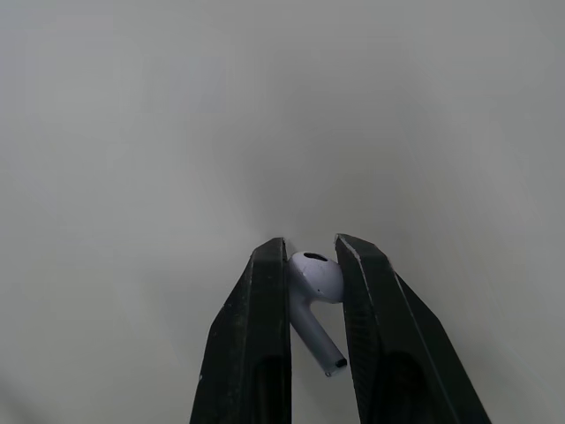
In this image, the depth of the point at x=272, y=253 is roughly 8.0 cm.
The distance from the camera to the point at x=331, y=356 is 8.0 cm.
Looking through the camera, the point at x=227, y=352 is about 6.2 cm away.
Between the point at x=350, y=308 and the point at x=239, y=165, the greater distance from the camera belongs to the point at x=239, y=165.
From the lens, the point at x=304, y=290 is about 8.5 cm away.
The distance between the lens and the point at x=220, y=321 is 6.7 cm.
